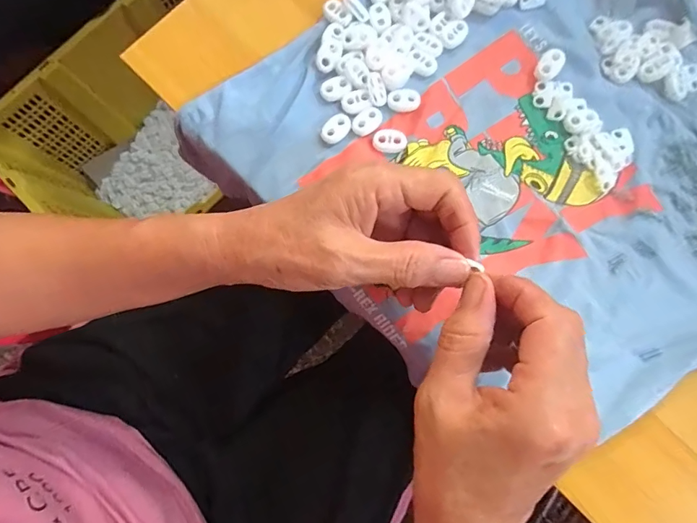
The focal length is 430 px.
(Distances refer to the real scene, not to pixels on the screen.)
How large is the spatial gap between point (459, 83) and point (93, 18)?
603 millimetres

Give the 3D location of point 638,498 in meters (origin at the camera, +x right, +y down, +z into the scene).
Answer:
(0.176, 0.144, 0.263)

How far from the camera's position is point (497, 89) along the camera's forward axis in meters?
0.301

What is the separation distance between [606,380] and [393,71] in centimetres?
24.0

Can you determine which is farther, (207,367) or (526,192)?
(207,367)

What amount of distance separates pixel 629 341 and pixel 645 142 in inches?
5.25

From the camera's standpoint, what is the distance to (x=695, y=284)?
0.271 m

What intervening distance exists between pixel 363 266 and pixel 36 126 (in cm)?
73.5

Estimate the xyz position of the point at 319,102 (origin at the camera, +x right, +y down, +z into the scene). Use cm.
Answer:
(-2.0, -11.1, 30.3)

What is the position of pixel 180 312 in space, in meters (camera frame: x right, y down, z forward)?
(-0.156, 0.047, 0.402)

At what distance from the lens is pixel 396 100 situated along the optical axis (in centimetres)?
29.7

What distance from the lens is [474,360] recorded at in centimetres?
19.9

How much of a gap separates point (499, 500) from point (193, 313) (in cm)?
30.9

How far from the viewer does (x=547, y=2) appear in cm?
30.8

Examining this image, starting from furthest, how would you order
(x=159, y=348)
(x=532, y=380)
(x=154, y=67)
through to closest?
(x=159, y=348) > (x=154, y=67) > (x=532, y=380)

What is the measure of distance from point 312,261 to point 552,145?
0.195m

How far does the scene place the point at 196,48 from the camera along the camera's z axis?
34.0cm

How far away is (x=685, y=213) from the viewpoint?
28.2cm

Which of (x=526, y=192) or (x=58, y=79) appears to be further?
(x=58, y=79)

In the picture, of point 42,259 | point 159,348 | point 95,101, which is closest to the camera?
point 42,259

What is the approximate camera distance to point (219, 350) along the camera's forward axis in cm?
40.8

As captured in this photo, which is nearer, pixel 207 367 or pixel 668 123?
pixel 668 123

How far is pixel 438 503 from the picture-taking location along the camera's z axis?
0.193 m
